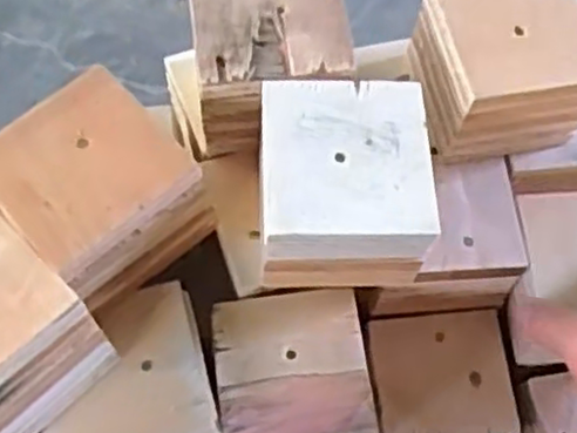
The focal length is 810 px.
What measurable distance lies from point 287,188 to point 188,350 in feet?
0.367

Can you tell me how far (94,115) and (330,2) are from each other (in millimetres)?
155

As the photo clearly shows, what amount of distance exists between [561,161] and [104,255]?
30.8 centimetres

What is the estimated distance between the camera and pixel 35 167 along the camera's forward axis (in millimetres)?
433

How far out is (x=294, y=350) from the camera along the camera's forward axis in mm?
484

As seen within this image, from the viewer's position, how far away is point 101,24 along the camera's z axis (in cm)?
101.8

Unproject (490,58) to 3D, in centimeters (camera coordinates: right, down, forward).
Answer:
(12.1, -9.5, 48.0)

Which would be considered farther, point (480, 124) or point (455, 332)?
point (455, 332)

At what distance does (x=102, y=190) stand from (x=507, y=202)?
0.849 ft

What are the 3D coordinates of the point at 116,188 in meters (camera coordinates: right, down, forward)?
(-0.088, -0.015, 0.425)

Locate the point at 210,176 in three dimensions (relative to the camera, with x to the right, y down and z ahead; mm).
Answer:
(-49, -25, 518)

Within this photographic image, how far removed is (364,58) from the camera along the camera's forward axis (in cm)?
56.8

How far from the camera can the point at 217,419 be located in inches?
18.32

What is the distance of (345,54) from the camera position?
18.58 inches

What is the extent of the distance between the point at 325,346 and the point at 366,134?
0.130m

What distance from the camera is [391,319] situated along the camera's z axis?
550 mm

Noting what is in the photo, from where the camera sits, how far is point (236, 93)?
46.7 cm

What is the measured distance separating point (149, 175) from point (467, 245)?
206 millimetres

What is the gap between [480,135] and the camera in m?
0.508
